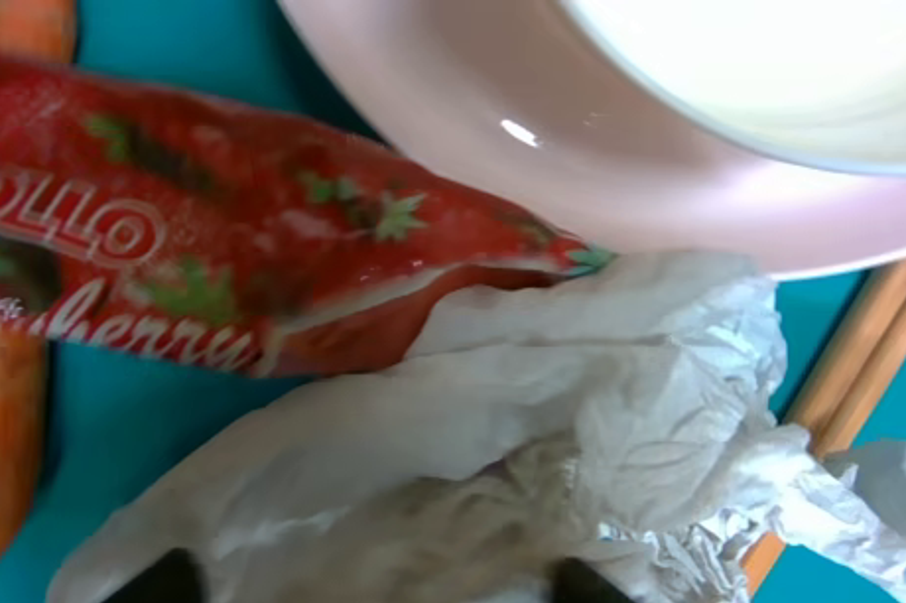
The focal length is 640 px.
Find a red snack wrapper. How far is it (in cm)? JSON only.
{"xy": [160, 223], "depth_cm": 9.5}
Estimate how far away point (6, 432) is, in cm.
12.8
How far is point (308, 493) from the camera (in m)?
0.100
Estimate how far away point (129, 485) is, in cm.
15.2
